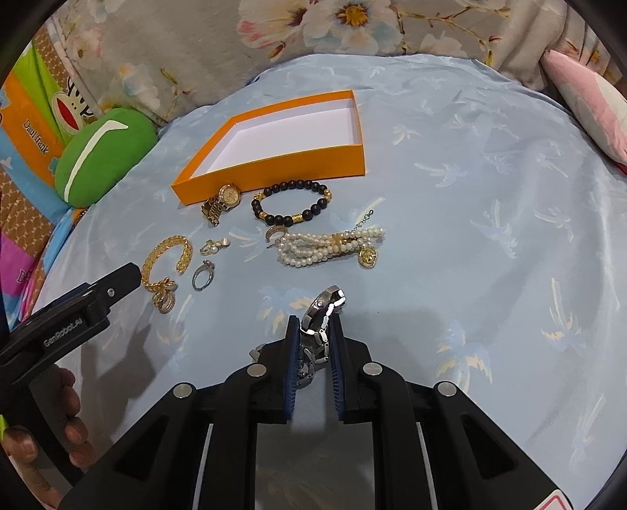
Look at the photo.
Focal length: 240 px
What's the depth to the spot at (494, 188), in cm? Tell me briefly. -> About 16.3 centimeters from the camera.
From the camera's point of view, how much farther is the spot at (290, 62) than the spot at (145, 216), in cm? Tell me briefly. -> The spot at (290, 62) is 14.6 centimeters farther back.
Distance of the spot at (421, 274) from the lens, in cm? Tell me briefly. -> That's 13.6 centimeters.
